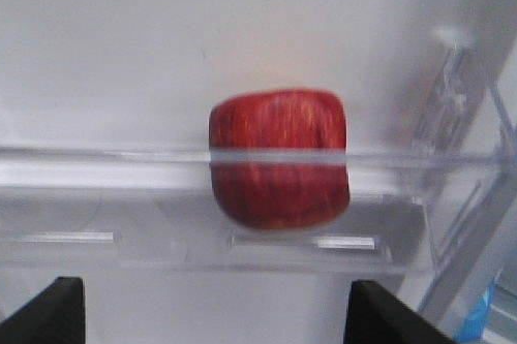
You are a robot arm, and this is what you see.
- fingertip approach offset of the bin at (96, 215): 17 cm
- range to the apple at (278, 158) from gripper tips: 9 cm
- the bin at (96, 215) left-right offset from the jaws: 7 cm to the left
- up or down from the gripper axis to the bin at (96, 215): down
